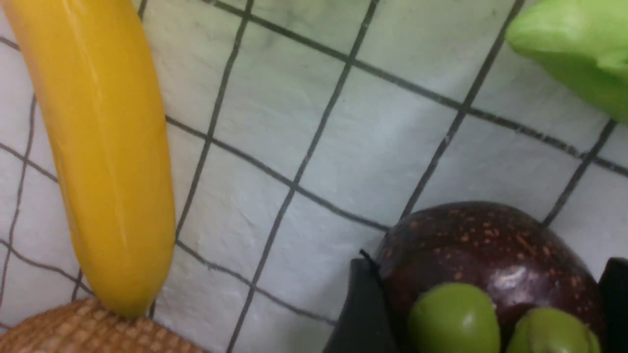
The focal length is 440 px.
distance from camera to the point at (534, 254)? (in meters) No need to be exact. 0.10m
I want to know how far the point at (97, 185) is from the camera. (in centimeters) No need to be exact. 15cm
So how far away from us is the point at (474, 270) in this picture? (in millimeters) 99mm
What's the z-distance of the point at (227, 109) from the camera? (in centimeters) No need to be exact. 16cm
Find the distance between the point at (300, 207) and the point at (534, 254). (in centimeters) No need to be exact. 8cm
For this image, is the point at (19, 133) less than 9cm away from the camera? No
